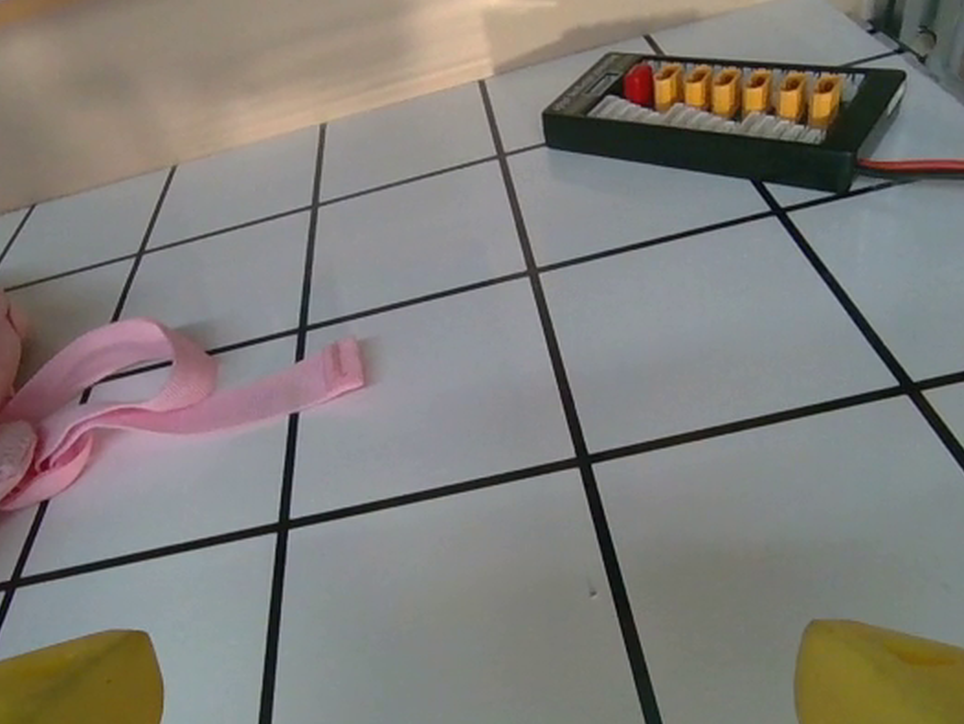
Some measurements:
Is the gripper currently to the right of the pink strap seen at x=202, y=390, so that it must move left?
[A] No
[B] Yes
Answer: B
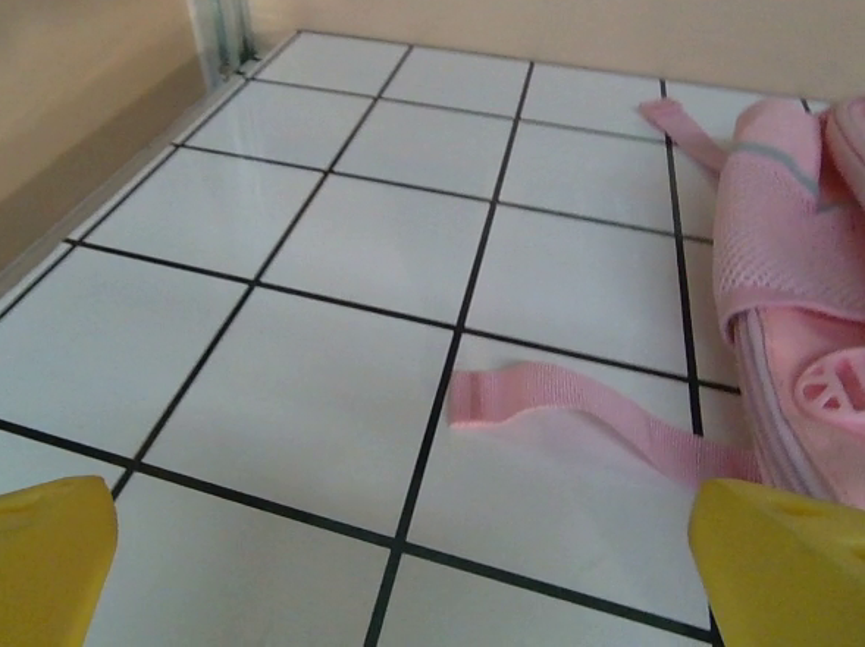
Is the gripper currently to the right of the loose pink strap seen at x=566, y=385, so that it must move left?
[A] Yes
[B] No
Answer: B
